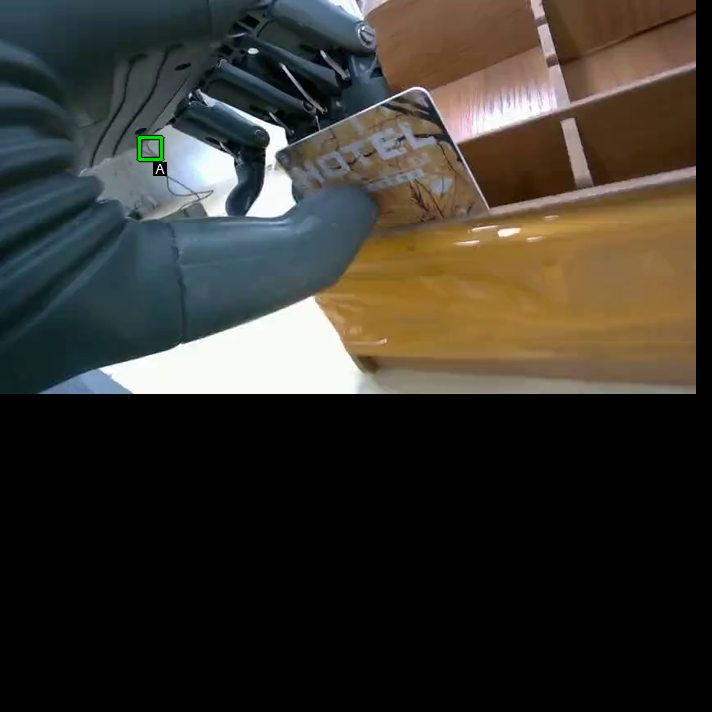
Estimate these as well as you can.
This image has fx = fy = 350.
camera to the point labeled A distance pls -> 103.4 cm.
